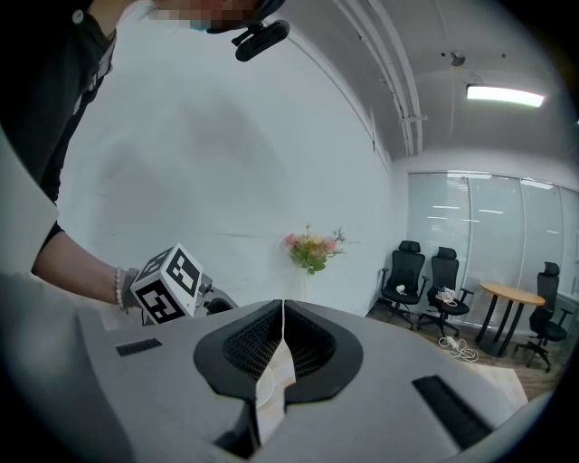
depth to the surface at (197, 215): 28.7cm
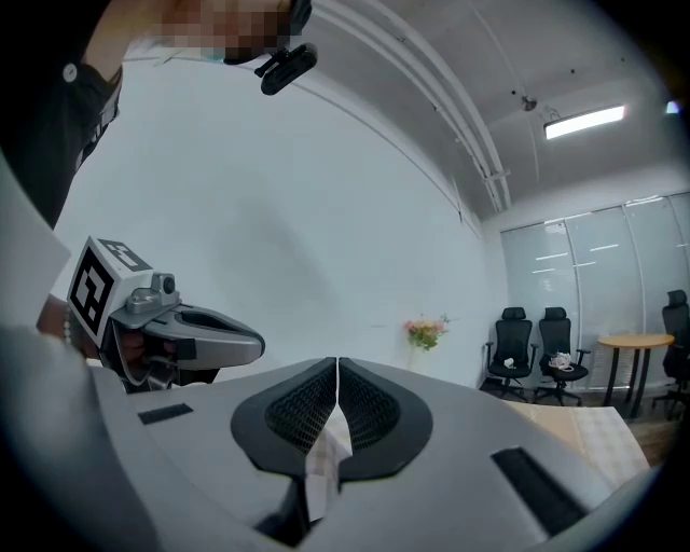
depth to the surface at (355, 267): 56.9cm
